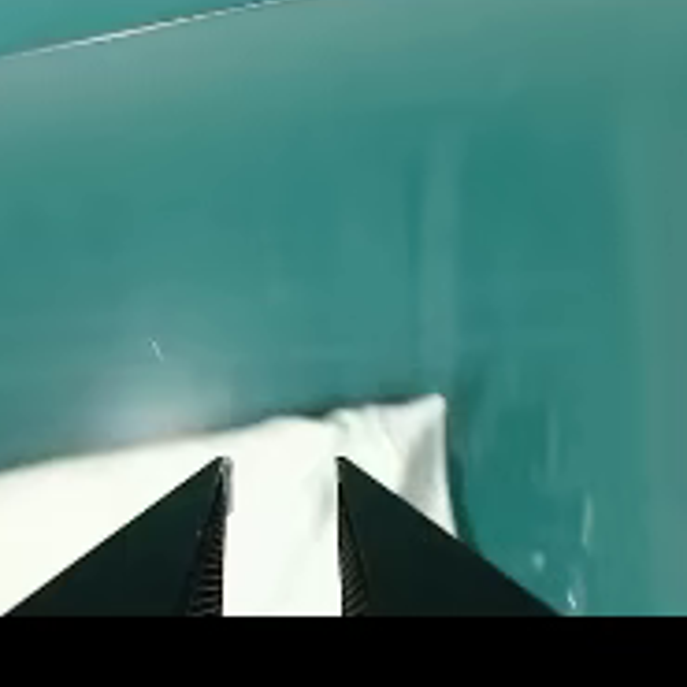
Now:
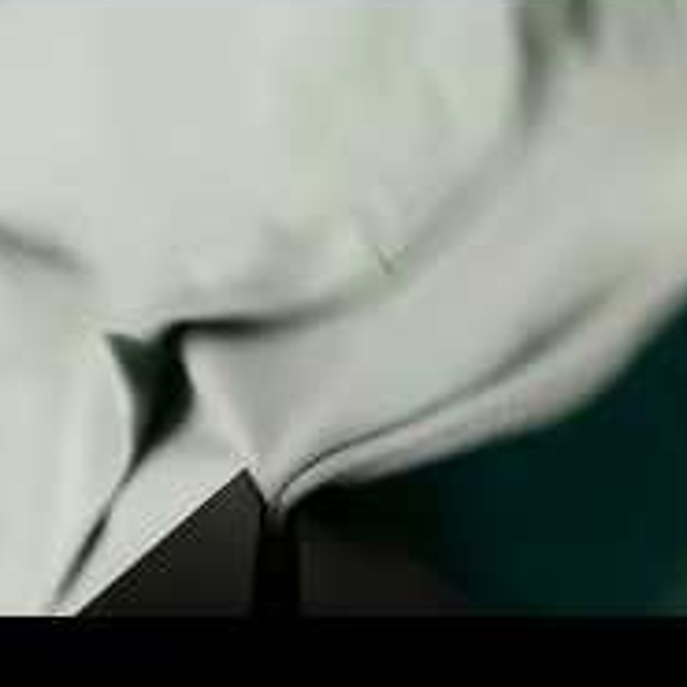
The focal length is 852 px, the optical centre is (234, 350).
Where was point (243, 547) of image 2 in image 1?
on the gripper
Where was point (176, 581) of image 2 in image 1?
on the gripper
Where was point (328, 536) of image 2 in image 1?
on the gripper
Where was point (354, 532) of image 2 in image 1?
on the gripper
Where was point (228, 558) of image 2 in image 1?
on the gripper
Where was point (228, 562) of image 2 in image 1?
on the gripper
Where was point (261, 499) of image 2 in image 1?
on the gripper
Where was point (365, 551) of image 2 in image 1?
on the gripper
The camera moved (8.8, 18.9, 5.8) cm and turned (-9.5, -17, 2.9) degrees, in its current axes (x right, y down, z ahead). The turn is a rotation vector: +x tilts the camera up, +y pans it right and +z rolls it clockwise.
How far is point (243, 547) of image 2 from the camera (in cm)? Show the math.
In image 1: it moves with the camera, so can't triangulate
Estimated depth ≈ 12.4 cm
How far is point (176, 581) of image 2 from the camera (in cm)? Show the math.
In image 1: it moves with the camera, so can't triangulate
Estimated depth ≈ 11.1 cm
